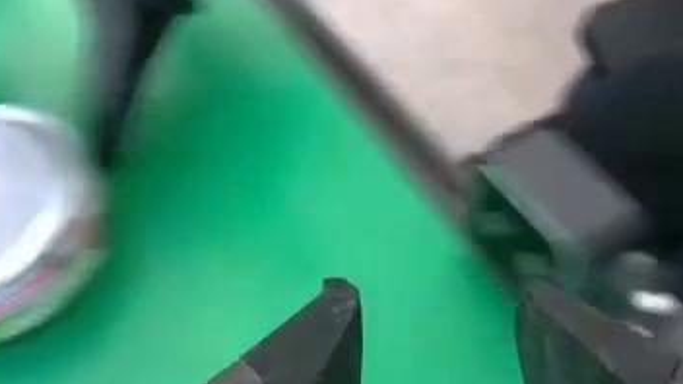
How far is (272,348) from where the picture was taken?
7.8 cm

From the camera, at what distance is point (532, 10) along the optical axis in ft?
4.96

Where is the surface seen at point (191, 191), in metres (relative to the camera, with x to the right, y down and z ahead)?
(-0.058, 0.000, 0.250)

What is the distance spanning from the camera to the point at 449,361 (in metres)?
0.20

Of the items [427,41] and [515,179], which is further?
[427,41]

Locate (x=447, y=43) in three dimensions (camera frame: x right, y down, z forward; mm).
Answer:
(250, -348, 1463)

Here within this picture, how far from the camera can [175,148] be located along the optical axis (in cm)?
26.4

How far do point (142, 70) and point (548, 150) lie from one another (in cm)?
15.5

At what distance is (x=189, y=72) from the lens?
29.0 centimetres

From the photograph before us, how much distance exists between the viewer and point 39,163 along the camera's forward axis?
219 millimetres

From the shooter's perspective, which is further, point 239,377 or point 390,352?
point 390,352

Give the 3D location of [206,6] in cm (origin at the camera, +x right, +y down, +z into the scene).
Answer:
(-6.6, -9.2, 31.7)

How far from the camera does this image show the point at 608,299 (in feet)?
0.57

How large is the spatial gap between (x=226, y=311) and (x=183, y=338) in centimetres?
1.6

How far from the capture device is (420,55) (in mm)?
1447

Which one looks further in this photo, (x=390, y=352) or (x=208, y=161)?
(x=208, y=161)

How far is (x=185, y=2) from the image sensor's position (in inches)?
10.08

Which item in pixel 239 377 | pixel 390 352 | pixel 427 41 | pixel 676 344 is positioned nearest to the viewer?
pixel 239 377

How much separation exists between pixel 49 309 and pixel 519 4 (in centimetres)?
151.0

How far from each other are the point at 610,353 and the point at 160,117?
0.772ft

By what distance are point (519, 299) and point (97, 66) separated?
0.17m

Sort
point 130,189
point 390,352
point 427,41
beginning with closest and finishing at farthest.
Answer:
point 390,352 < point 130,189 < point 427,41

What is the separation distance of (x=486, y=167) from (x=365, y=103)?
3.84 inches
